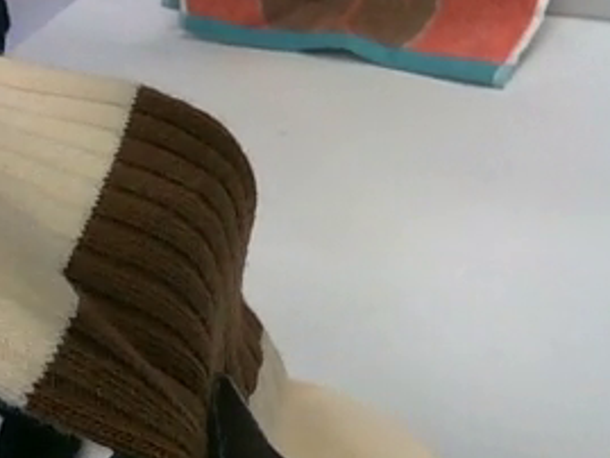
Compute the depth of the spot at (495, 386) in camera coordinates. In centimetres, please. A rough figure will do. 36 cm
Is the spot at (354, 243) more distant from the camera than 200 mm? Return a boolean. True
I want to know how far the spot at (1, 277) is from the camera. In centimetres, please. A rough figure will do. 10 cm
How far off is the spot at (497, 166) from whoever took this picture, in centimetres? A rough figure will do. 46 cm
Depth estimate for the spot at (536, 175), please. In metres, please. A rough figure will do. 0.45 m
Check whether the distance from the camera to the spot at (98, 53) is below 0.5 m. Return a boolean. False
